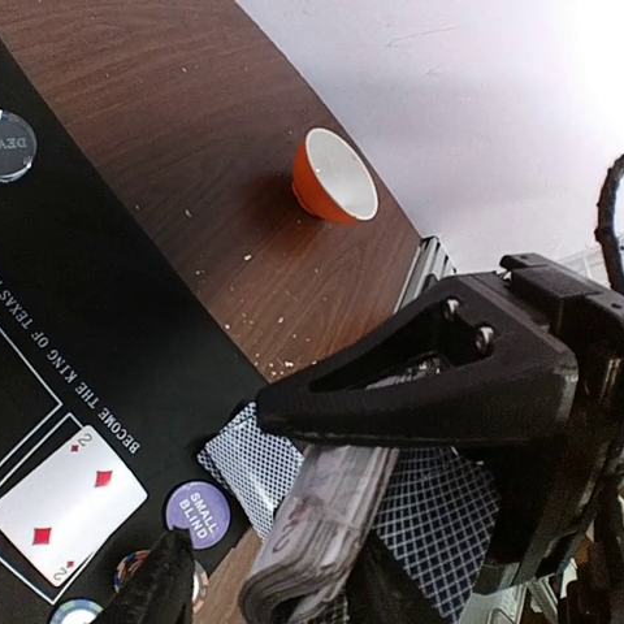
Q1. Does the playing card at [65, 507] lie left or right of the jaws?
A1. left

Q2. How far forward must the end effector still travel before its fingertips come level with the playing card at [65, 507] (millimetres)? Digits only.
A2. 93

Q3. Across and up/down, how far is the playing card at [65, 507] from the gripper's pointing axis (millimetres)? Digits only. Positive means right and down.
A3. -119, 104

